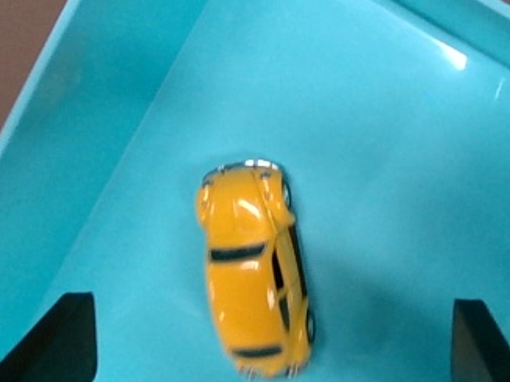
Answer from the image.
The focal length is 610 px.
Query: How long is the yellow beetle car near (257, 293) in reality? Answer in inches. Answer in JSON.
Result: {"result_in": 4.3}
